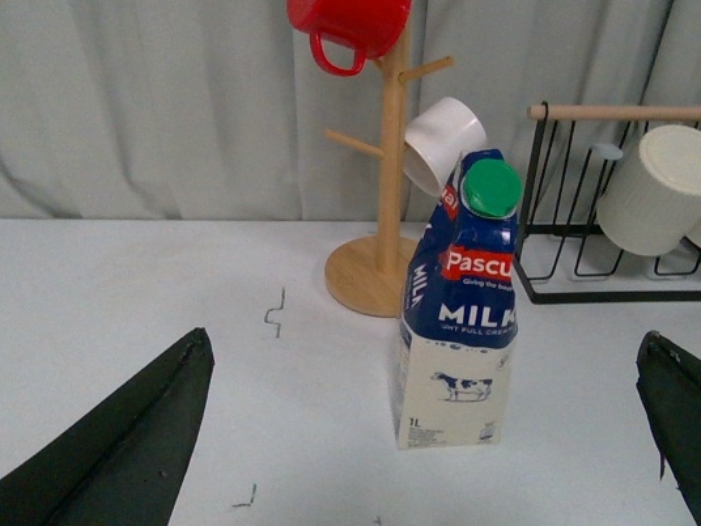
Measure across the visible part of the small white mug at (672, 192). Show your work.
Physical size ≈ 7.6 cm
Endpoints: (628, 154), (700, 216)
Size in pixels = √((700 − 628)² + (216 − 154)²) = 95 px
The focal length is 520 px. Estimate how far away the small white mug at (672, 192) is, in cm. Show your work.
Depth = focal length × physical size ÷ size in pixels = 520 × 7.6 ÷ 95 = 41.6 cm
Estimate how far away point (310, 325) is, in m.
0.48
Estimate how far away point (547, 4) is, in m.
0.49
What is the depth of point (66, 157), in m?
0.56
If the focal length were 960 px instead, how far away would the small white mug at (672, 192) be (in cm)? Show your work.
Depth = focal length × physical size ÷ size in pixels = 960 × 7.6 ÷ 95 = 76.8 cm
